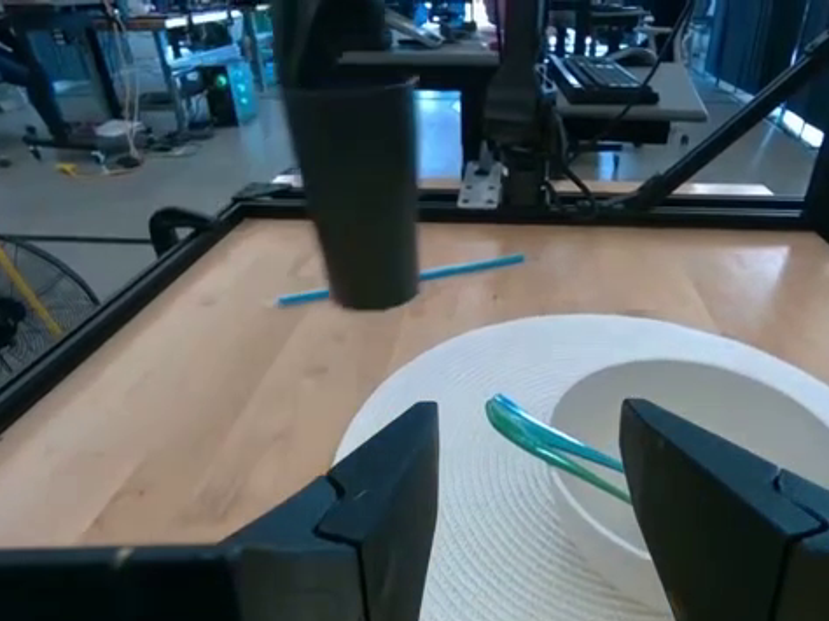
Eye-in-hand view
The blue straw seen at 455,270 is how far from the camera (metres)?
0.599 metres
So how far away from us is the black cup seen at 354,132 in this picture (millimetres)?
293 millimetres
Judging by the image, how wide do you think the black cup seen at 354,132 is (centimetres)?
6.2 centimetres
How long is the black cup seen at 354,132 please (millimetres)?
132 millimetres
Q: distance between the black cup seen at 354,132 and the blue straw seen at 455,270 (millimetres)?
312 millimetres
